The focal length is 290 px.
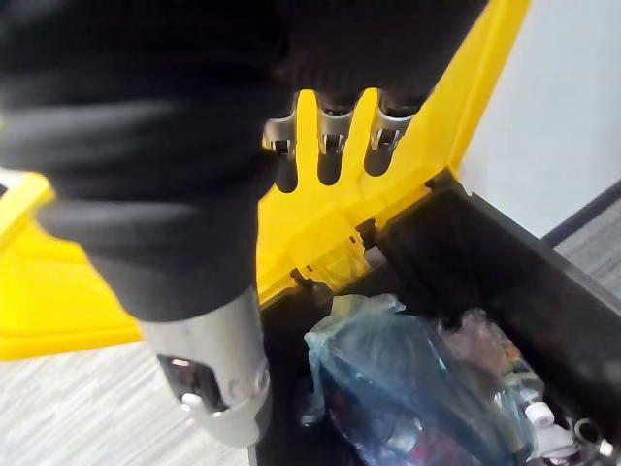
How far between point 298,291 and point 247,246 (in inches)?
7.40

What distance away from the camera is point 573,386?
7.87 inches

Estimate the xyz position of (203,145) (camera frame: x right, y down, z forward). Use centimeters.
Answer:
(-1.4, -1.4, 4.1)

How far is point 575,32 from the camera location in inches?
12.81

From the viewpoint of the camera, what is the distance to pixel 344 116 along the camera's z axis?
0.406 ft

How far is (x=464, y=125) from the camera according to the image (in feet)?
0.80

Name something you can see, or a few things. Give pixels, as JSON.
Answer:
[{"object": "large trash can", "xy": [485, 263]}]

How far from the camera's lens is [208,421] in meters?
0.08

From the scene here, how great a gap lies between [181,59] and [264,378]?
0.08 m

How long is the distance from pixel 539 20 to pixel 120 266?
455 millimetres

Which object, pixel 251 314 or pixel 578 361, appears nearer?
pixel 251 314

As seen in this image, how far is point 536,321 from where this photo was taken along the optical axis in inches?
8.62

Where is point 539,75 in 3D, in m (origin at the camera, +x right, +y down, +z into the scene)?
(0.278, -0.197, 0.339)

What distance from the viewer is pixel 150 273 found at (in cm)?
5.3

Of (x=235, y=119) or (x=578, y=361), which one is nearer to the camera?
(x=235, y=119)

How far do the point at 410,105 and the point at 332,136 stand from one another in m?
0.05

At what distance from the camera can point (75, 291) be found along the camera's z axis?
0.564ft

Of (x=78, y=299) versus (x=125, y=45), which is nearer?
(x=125, y=45)
